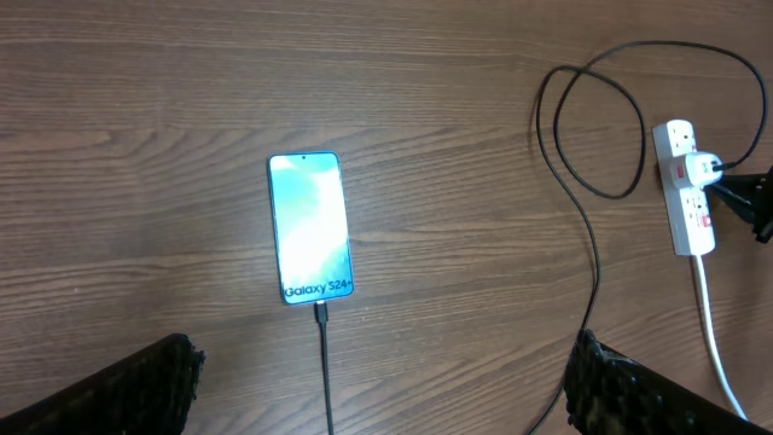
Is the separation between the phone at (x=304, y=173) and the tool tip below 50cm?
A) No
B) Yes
B

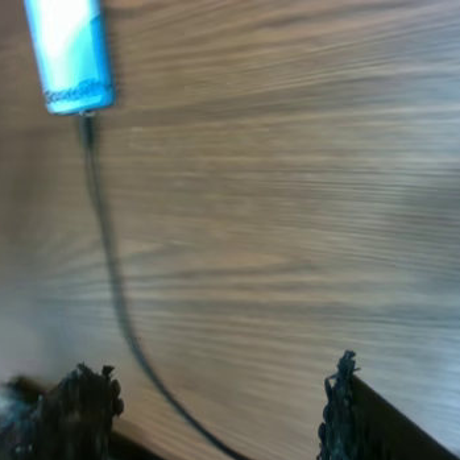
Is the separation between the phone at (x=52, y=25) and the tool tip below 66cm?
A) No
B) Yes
B

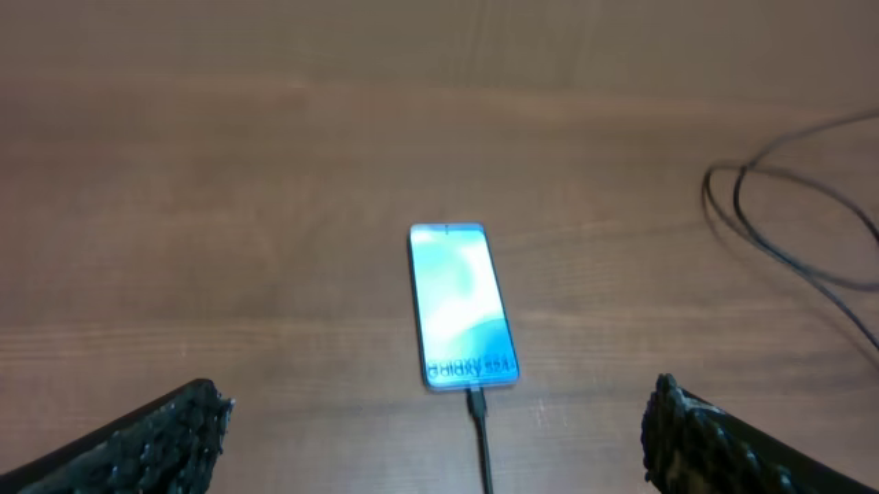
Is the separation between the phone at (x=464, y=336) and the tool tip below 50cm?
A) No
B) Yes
B

